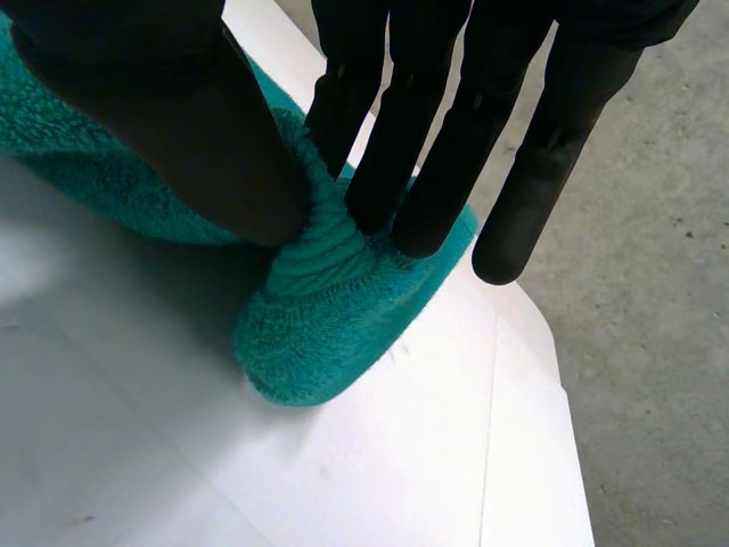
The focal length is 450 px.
What's the depth to the spot at pixel (x=687, y=178) in inches?
Around 21.4 inches.
What is the distance between the camera and the spot at pixel (x=369, y=127) in inches?
22.3 inches or so.
Can you estimate how far the spot at pixel (x=186, y=521) is from the spot at pixel (x=369, y=127) in inches?
About 19.7 inches.
Given the spot at pixel (x=704, y=500) and the spot at pixel (x=158, y=245), return the one closer to the camera.
That's the spot at pixel (x=158, y=245).
